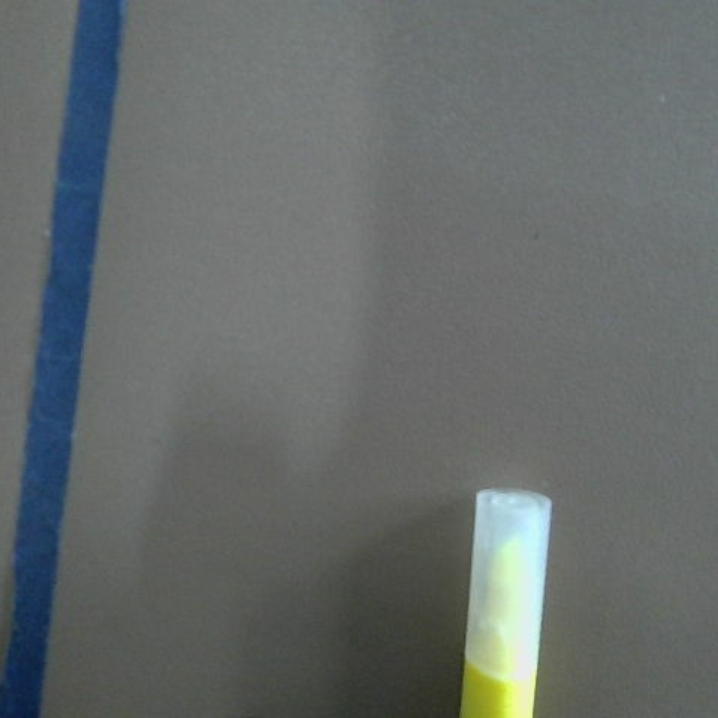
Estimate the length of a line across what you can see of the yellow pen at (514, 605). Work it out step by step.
Actual span ≈ 1.5 cm
Edges: (470, 602), (541, 607)
Span in pixels = √((541 - 470)² + (607 - 602)²) = 71 px
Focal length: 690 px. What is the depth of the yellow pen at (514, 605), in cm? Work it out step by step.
Depth = focal length · actual span / span in pixels = 690 · 1.5 / 71 = 14.6 cm
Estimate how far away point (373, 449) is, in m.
0.152
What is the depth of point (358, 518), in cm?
15.3
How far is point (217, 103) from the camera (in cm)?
14.4
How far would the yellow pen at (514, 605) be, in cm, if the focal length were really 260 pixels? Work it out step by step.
Depth = focal length · actual span / span in pixels = 260 · 1.5 / 71 = 5.5 cm
